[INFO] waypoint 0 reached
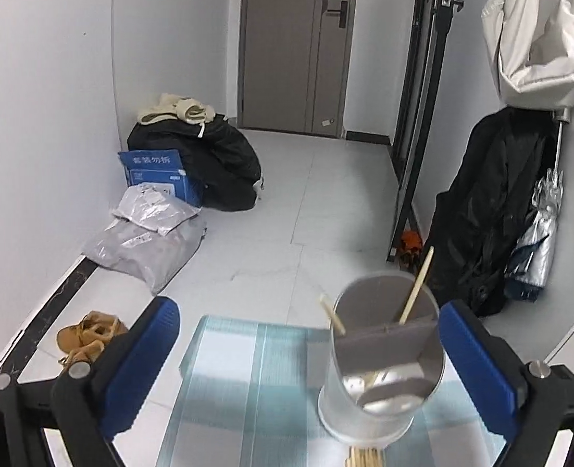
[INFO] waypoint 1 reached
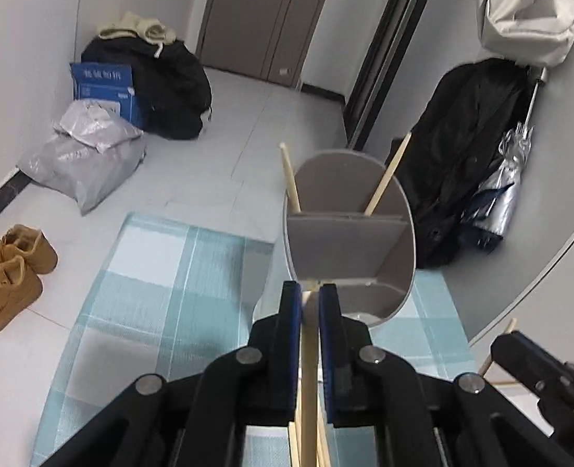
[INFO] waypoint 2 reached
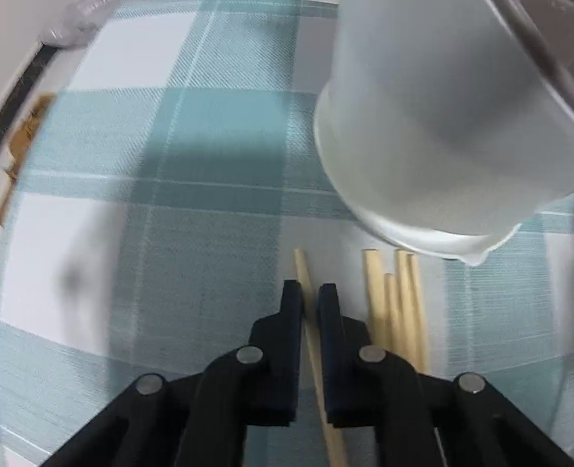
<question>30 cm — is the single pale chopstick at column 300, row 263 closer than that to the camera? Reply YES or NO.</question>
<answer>YES.</answer>
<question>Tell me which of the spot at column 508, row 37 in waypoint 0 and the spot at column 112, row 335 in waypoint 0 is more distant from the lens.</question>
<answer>The spot at column 112, row 335 in waypoint 0 is further.</answer>
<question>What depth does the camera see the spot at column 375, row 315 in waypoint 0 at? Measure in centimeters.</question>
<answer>About 30.1 cm.</answer>
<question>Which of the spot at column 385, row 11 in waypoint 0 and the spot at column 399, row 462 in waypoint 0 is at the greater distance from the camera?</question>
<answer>I think the spot at column 385, row 11 in waypoint 0.</answer>
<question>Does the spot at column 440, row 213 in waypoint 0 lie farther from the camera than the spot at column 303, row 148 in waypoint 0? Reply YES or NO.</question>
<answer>NO.</answer>
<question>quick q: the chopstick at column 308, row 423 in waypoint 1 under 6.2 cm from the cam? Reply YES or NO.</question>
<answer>NO.</answer>
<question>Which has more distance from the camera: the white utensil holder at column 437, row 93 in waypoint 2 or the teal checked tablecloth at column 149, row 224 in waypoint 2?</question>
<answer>The teal checked tablecloth is deeper.</answer>
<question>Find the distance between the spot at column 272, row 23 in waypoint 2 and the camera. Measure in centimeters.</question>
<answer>Estimated at 17.9 cm.</answer>
